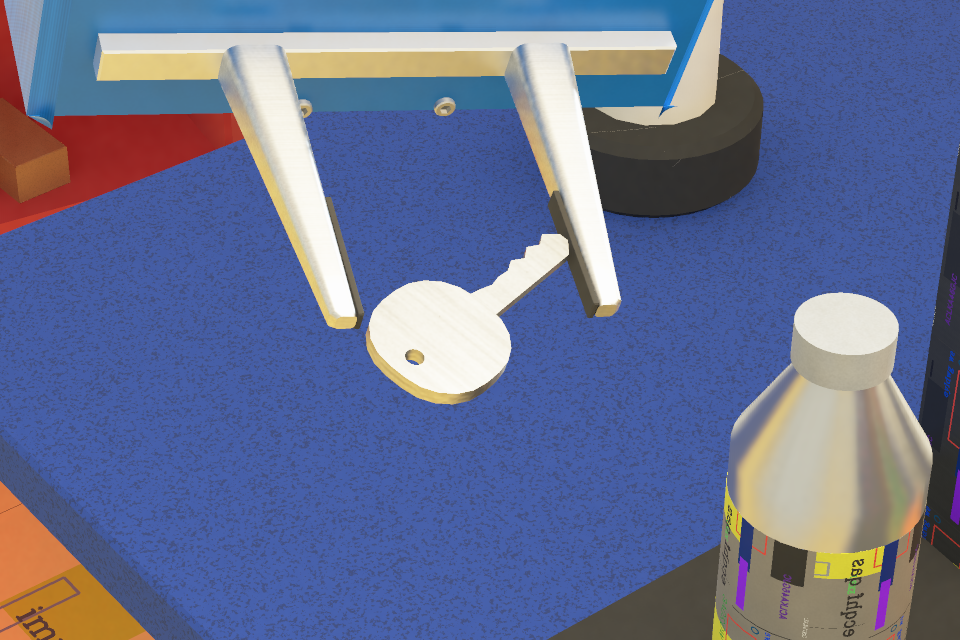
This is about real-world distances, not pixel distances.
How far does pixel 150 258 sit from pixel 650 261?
201 mm

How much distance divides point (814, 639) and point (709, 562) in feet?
0.370

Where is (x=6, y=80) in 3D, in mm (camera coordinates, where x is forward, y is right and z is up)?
(2363, -443, 224)

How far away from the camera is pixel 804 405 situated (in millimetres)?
732

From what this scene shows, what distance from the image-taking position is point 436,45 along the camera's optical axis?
1.818 feet

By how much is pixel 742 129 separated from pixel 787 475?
32.4 centimetres

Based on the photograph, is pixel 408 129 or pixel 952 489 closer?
pixel 952 489

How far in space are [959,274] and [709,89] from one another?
24.2 cm

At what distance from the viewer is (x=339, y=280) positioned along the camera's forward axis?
0.505 m

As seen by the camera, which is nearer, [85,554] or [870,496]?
[870,496]

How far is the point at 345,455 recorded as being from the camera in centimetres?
91.6

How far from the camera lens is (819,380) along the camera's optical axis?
2.376ft

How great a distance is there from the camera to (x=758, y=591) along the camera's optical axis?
761 mm

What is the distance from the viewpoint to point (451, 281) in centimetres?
100.3

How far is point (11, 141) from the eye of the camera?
2.270m

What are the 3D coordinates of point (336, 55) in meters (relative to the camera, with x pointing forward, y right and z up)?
(0.547, -0.031, 0.057)

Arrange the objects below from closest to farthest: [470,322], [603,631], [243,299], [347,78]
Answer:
[470,322] < [347,78] < [603,631] < [243,299]
